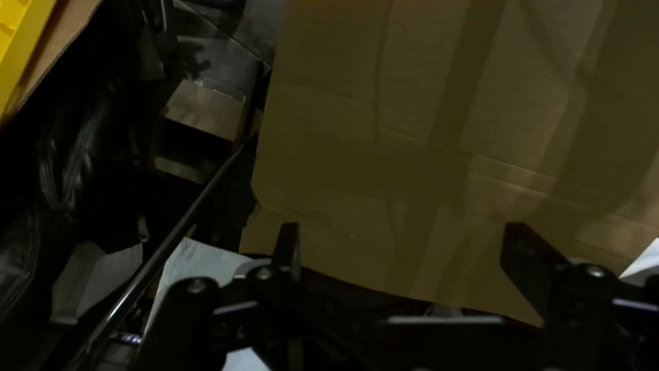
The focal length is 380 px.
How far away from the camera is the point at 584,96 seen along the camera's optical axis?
433mm

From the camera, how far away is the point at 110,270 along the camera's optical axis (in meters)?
0.866

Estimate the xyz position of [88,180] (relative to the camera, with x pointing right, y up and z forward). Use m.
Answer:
(-0.338, 0.010, 0.524)

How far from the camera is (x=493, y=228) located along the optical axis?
540mm

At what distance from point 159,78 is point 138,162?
46.3cm

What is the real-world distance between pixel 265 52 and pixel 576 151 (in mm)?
890

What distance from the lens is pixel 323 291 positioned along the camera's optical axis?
2.056ft

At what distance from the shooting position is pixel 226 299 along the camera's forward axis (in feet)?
0.367

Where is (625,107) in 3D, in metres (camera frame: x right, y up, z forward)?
(0.341, 0.093, 0.439)

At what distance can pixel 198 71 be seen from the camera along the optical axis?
1111mm

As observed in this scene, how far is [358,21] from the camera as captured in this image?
399 mm

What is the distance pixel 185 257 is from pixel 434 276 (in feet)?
1.245

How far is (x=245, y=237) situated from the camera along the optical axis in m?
0.561

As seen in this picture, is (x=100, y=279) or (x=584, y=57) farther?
(x=100, y=279)

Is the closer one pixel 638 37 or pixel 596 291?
pixel 596 291

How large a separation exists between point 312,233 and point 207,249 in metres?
0.160

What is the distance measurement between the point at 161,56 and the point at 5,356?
1.457 ft

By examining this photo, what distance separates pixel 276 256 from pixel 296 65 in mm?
337

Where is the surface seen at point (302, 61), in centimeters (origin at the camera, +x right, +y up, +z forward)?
(-3.2, 14.2, 42.2)

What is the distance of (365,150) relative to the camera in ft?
1.566

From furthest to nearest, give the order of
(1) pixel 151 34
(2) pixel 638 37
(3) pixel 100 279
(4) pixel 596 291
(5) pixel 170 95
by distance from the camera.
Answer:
1. (5) pixel 170 95
2. (3) pixel 100 279
3. (1) pixel 151 34
4. (2) pixel 638 37
5. (4) pixel 596 291

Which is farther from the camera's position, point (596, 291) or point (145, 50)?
point (145, 50)

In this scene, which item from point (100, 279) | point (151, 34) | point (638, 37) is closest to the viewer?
point (638, 37)
